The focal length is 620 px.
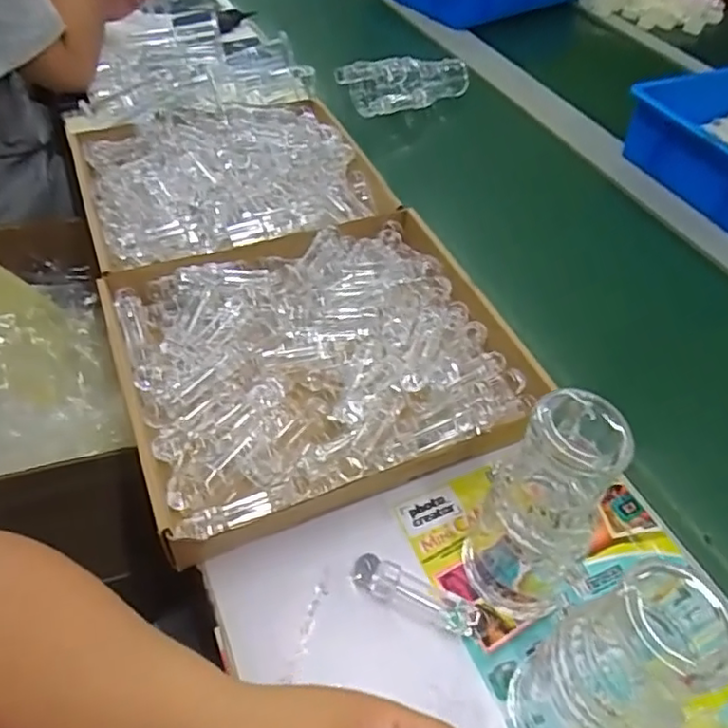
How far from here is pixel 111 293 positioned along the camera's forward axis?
22.15 inches

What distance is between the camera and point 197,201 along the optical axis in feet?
2.138

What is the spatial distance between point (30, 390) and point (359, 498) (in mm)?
542

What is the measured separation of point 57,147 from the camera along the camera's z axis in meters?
1.035

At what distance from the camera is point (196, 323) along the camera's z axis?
540mm

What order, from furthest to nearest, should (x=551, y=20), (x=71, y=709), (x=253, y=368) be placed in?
(x=551, y=20), (x=253, y=368), (x=71, y=709)

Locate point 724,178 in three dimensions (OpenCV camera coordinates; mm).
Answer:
(439, -225, 748)

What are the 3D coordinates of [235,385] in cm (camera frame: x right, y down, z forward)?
(-10.5, 1.8, 50.9)

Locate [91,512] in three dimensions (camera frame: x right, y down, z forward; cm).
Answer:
(-27.1, 14.7, 62.0)

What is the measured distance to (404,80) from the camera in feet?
3.031

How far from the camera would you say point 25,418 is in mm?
747

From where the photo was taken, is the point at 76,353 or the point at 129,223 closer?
the point at 129,223

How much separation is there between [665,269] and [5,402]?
0.885m

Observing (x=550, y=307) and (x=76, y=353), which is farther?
(x=550, y=307)

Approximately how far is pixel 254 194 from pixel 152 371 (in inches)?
10.21

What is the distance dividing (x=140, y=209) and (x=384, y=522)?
17.02 inches

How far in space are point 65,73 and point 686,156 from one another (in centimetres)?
82.3

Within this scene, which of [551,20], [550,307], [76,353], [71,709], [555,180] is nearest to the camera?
[71,709]

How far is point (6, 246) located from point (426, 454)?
28.02 inches

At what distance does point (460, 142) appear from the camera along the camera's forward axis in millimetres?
953

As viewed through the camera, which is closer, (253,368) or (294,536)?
(294,536)

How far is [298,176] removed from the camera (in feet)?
2.217

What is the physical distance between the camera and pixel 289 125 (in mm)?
742
